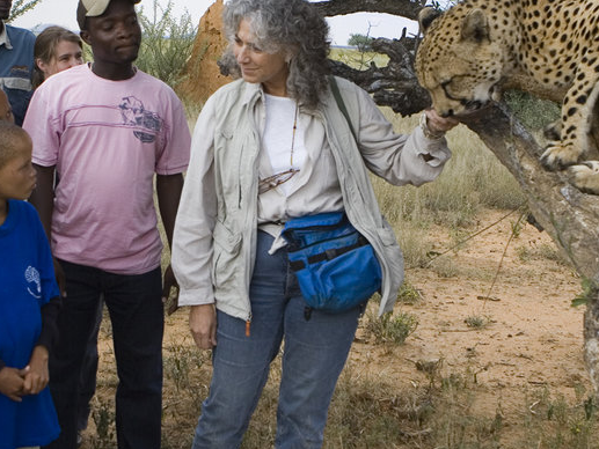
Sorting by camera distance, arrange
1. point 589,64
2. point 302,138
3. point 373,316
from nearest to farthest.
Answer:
1. point 302,138
2. point 589,64
3. point 373,316

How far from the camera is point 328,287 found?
328 cm

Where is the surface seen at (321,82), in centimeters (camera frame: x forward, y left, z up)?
(343, -8, 52)

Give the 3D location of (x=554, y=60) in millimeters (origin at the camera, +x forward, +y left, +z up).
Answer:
(4391, -1175, 758)

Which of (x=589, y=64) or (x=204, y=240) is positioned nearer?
(x=204, y=240)

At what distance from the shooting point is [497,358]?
6.47m

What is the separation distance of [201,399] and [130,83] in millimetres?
2134

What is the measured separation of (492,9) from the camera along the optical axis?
4566mm

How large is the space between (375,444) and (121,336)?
1.52m

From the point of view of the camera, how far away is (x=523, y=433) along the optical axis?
517 cm

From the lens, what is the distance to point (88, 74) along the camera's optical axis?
151 inches

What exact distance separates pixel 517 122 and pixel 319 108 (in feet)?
3.53

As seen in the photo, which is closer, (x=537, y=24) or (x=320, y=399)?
(x=320, y=399)

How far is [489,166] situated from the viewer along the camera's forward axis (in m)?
11.9

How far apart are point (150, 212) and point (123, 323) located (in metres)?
0.51

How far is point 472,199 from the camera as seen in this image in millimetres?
10754

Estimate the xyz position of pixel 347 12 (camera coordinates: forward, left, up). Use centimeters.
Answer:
(477, -24, 108)

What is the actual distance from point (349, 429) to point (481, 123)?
71.2 inches

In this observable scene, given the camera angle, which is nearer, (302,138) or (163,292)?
(302,138)

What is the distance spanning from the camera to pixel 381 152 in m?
3.62

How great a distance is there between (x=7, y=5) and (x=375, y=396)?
292 centimetres

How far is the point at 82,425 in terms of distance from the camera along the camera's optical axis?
4.74 m

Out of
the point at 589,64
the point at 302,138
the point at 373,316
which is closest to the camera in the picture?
the point at 302,138
